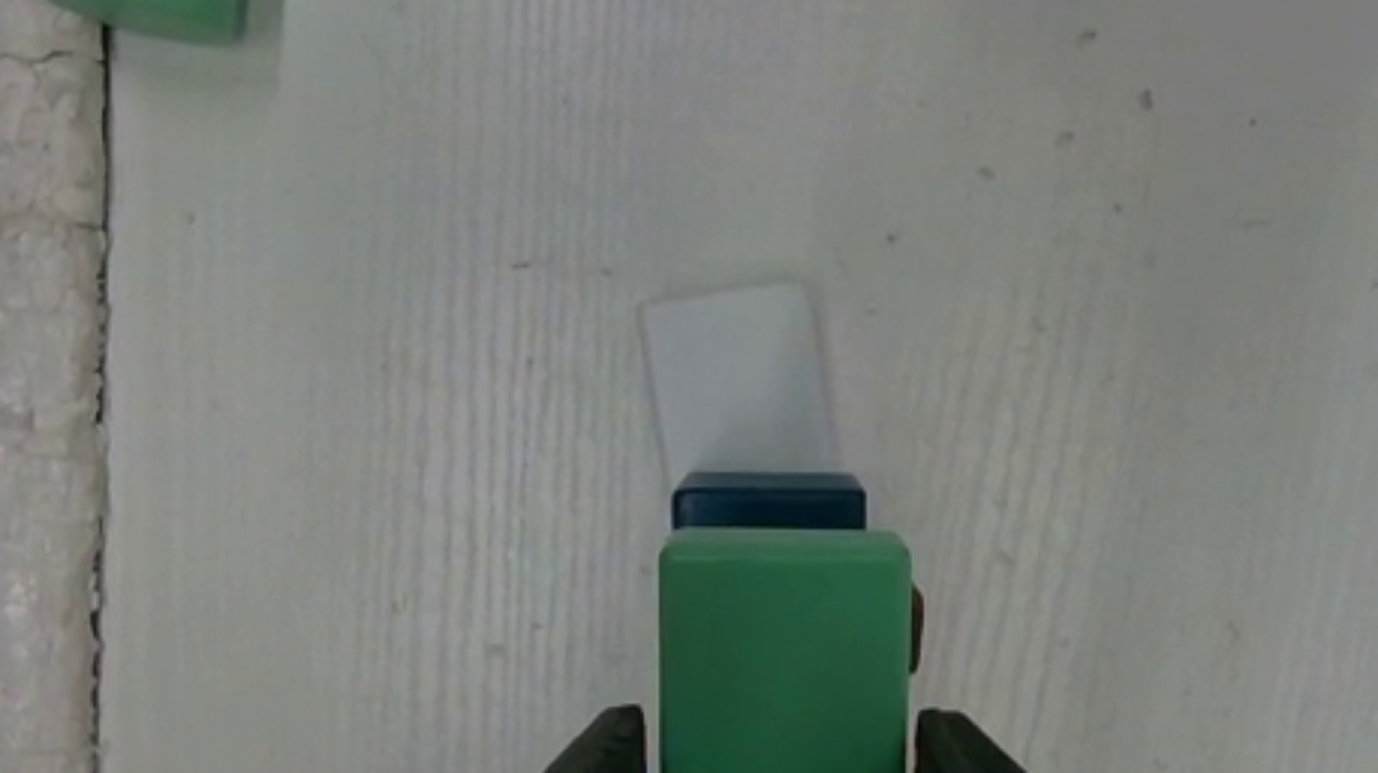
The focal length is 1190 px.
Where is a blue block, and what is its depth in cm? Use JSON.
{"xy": [708, 500], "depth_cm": 18.3}
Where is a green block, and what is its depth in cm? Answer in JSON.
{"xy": [783, 621], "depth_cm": 13.6}
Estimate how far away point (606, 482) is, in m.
0.219
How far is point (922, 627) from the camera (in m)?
0.223
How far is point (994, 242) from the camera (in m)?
0.213
